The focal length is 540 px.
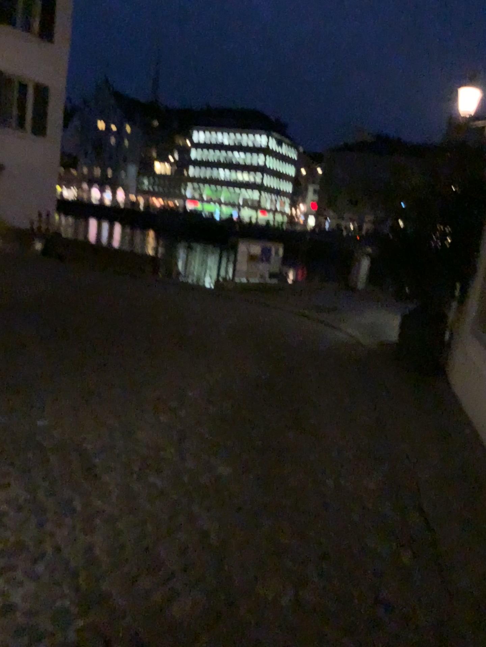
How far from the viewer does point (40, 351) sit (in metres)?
4.98

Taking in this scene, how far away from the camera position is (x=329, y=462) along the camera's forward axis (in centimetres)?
346

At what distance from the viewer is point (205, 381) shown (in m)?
4.90

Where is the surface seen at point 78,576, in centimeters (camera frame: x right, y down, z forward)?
(-60, 96, 200)

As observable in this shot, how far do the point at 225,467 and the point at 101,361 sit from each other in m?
2.26

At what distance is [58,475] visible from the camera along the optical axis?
8.97 feet

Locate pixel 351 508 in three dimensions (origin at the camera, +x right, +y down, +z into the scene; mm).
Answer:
(586, 1024, 2889)

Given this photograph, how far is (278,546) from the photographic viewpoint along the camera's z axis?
7.89 ft

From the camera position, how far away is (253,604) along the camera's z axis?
199 centimetres

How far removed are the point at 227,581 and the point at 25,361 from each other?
123 inches

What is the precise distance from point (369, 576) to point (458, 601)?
363mm

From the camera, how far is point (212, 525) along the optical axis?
8.14ft

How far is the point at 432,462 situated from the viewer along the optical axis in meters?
3.73

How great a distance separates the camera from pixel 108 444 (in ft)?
10.5

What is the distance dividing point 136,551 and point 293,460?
143 centimetres

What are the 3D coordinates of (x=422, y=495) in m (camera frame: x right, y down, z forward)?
(1.06, 1.05, 3.18)

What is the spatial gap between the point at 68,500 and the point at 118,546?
429mm
